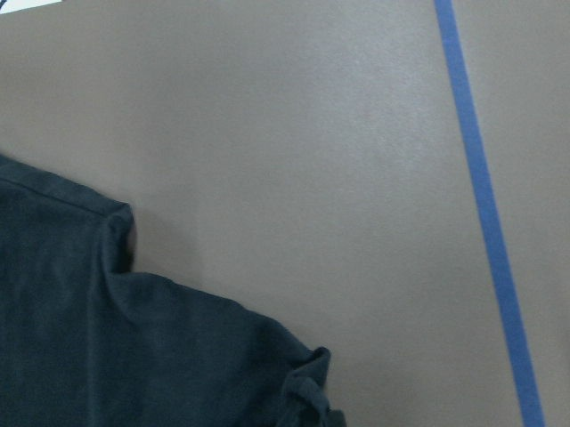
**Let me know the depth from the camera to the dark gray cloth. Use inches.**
Approximately 9.0 inches.

